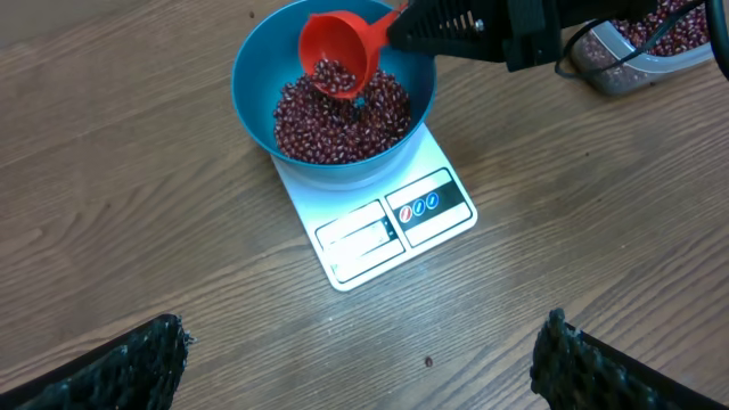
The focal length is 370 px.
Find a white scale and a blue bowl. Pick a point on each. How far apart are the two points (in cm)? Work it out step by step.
White scale: pixel (376, 221), depth ~ 34.7 cm
Blue bowl: pixel (267, 67), depth ~ 34.0 cm
Difference in the image plane ~ 17.4 cm
Depth difference = 34.7 - 34.0 = 0.7 cm
Distance = sqrt(difference in the image plane**2 + depth difference**2) = sqrt(17.4**2 + 0.7**2) = 17.4 cm
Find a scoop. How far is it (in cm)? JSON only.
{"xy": [340, 39], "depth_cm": 28.4}
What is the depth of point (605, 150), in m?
0.386
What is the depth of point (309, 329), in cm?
33.6
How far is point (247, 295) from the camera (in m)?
0.347
